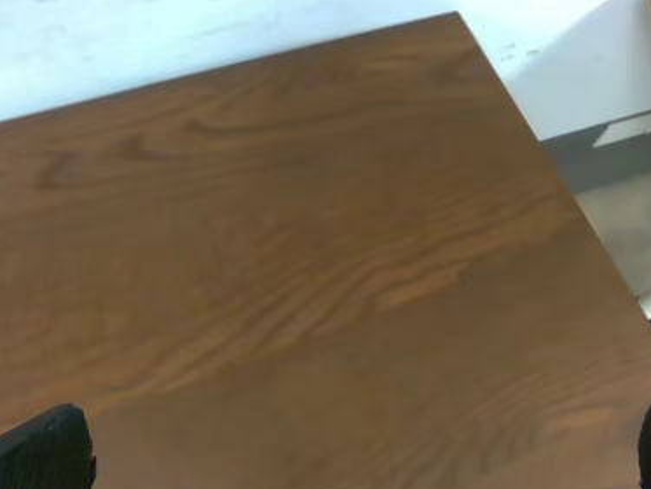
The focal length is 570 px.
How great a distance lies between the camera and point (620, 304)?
59.7 centimetres

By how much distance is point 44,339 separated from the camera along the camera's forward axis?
555mm

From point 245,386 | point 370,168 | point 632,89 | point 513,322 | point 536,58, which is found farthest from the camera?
point 632,89

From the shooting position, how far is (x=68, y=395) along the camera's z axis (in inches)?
21.04

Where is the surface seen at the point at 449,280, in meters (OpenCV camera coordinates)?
(0.133, 0.038, 0.600)

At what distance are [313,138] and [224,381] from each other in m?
0.292

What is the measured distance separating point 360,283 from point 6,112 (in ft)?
1.467

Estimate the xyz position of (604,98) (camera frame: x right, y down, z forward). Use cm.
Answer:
(58.0, -30.3, 113.6)

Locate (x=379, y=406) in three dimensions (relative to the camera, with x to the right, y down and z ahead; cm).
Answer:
(5.3, 15.5, 54.3)

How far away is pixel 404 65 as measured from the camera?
71.8 centimetres

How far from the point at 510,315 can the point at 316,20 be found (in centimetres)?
42.0

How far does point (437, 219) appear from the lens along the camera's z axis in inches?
24.78

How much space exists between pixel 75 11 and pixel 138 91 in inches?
4.64

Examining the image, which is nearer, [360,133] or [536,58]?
[360,133]

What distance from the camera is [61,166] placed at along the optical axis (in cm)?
63.3

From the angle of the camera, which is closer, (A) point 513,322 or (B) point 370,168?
(A) point 513,322

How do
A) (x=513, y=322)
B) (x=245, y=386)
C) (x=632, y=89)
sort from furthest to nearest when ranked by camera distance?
(x=632, y=89) → (x=513, y=322) → (x=245, y=386)

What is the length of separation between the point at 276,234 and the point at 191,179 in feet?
0.384

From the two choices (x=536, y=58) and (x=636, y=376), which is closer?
(x=636, y=376)

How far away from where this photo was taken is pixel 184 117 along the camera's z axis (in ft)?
2.190

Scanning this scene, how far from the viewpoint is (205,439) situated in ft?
1.720

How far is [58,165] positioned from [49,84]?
0.094m

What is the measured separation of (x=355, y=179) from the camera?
2.113 feet
